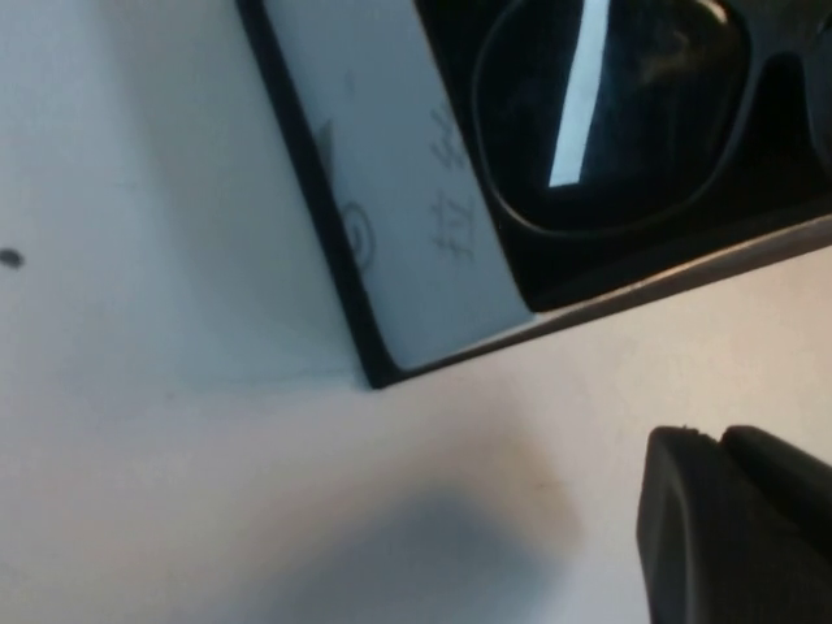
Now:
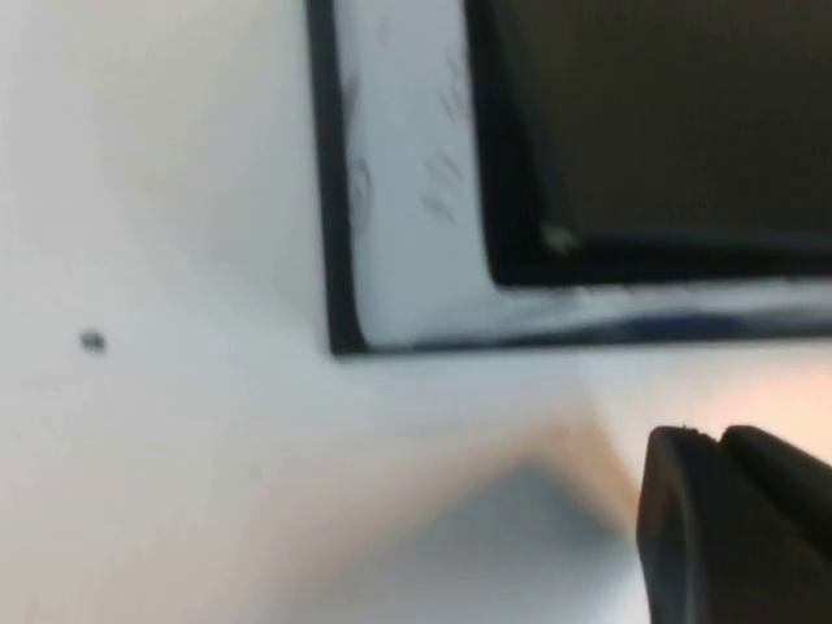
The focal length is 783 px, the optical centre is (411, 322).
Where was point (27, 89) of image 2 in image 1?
out of view
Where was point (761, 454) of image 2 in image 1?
on the gripper
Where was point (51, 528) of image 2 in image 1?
out of view
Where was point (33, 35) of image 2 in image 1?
out of view
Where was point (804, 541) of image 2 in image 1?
on the gripper
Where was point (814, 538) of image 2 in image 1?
on the gripper
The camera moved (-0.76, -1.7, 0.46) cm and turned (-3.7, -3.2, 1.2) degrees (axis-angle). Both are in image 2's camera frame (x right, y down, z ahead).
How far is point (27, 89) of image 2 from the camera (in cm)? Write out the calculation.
Same point in image 1: out of view, so can't triangulate
Estimated depth ~ 9.9 cm
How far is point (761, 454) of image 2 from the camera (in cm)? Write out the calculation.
Same point in image 1: it moves with the camera, so can't triangulate
Estimated depth ~ 9.9 cm
